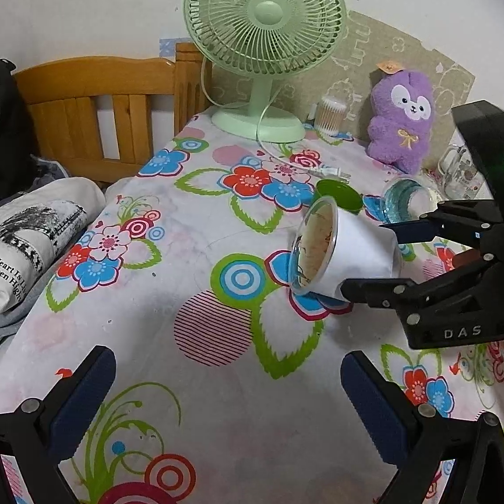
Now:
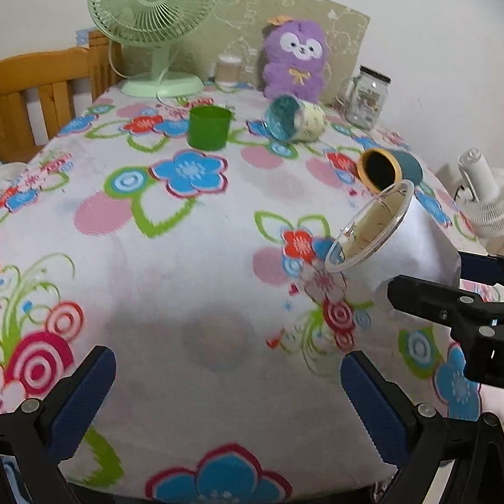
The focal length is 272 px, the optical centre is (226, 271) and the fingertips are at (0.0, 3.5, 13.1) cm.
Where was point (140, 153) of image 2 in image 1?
[250, 231]
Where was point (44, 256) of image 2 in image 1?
[136, 383]
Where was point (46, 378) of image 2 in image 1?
out of view
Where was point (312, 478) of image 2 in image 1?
out of view
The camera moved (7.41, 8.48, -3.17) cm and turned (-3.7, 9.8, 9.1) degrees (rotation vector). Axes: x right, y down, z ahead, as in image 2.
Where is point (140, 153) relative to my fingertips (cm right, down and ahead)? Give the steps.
Same point in image 1: (250, 231)
Lens distortion: too large to triangulate
Depth by eye ~ 28.9 cm
Right of the camera ~ -10.2 cm
Down from the camera ~ -14.0 cm
From the fingertips = (right, down, depth) - fingertips = (-10.2, -14.0, 28.9) - (0.0, 3.5, 13.1) = (-10.2, -17.5, 15.8) cm
Would the fingertips close on that exact spot? no
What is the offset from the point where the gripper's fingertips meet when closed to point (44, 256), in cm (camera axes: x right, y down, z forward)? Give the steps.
Same point in image 1: (136, 383)
Lens distortion: too large to triangulate
Depth by eye ~ 18.6 cm
Right of the camera ~ -14.9 cm
Down from the camera ~ -1.2 cm
From the fingertips = (right, down, depth) - fingertips = (-14.9, -1.2, 18.6) - (0.0, 3.5, 13.1) = (-14.9, -4.7, 5.5) cm
Would the fingertips close on that exact spot? no
